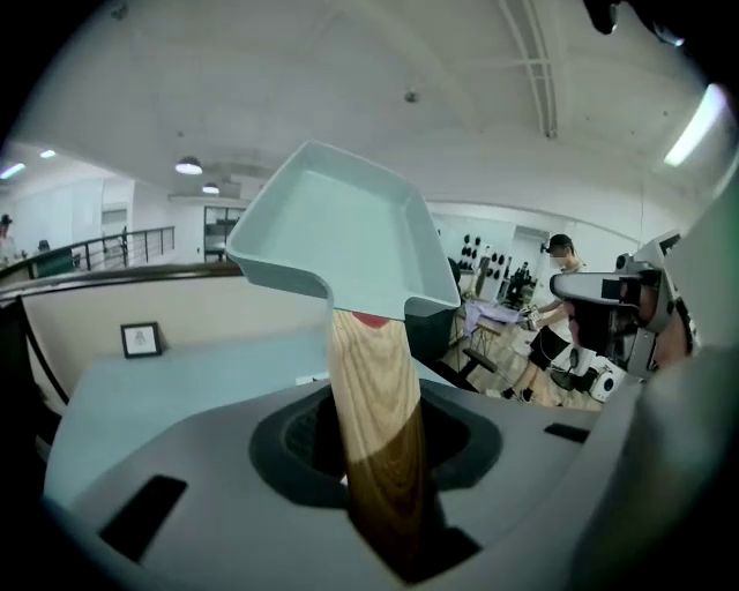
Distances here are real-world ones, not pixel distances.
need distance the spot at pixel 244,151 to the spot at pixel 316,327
Around 5.617 m, point to point.

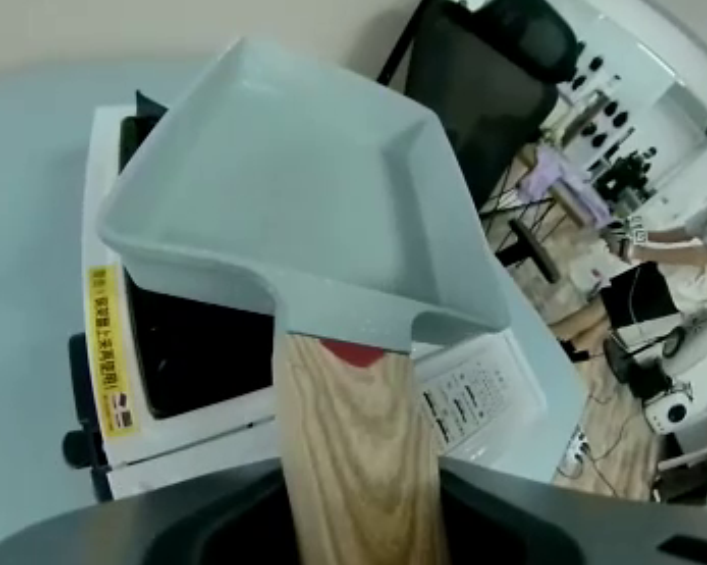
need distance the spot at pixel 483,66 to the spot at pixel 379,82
Around 0.274 m, point to point.

